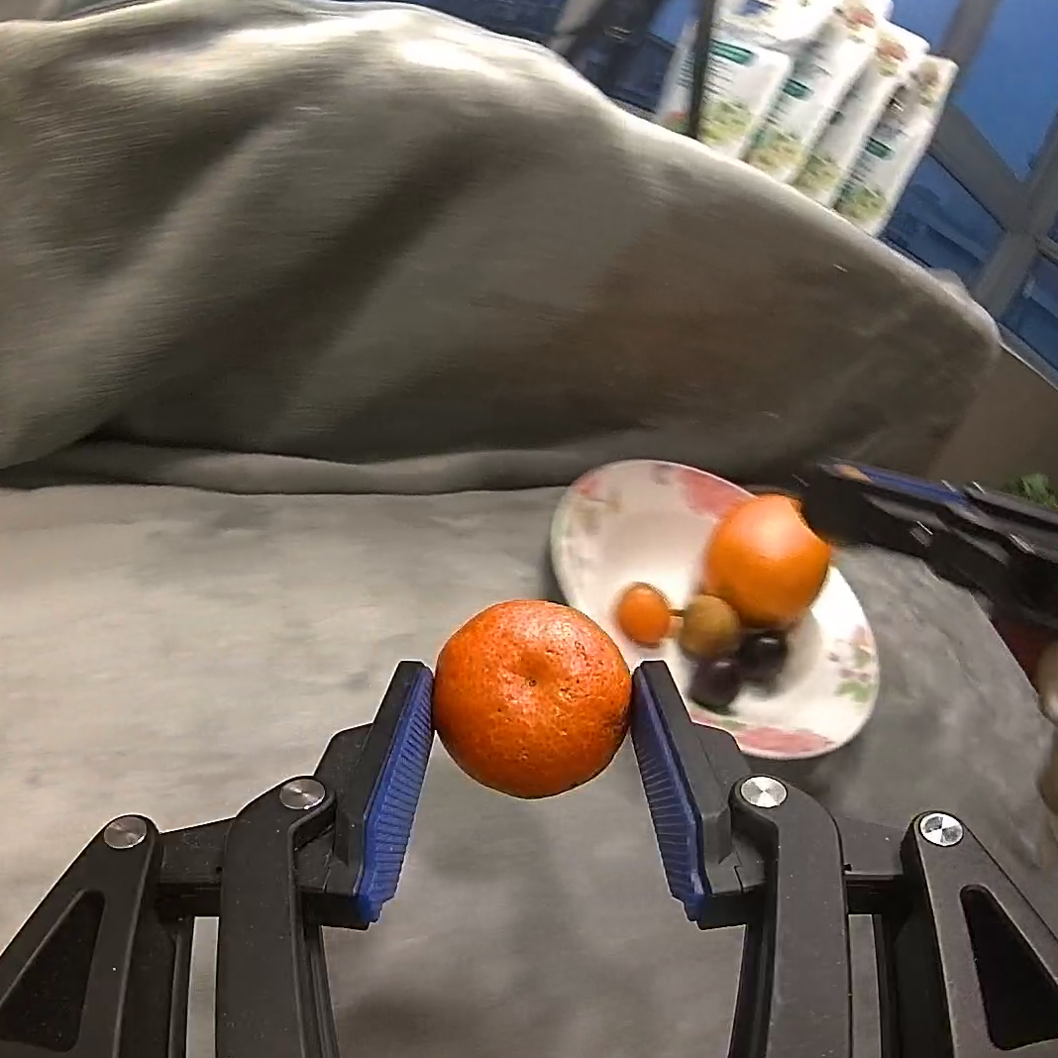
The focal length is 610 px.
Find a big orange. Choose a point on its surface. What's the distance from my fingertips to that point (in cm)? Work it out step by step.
Where the fingertips would meet: at (532, 678), depth ≈ 13.1 cm
Big orange: at (531, 683), depth ≈ 10.8 cm
Ahead = object depth - fingertip depth = 10.8 - 13.1 = -2.3 cm
Right of the fingertips ≈ 0.0 cm
Down from the fingertips ≈ -0.5 cm
Total distance = √(ahead² + right² + down²) = √((-2.3)² + 0.0² + (-0.5)²) = 2.4 cm
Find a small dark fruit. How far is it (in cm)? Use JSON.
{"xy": [718, 678], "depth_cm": 24.1}
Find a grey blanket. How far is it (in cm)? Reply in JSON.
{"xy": [217, 226], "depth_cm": 17.1}
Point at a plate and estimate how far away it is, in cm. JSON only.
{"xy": [635, 521], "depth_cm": 30.7}
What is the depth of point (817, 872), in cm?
5.9
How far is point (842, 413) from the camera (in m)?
0.390
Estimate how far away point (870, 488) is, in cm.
15.2
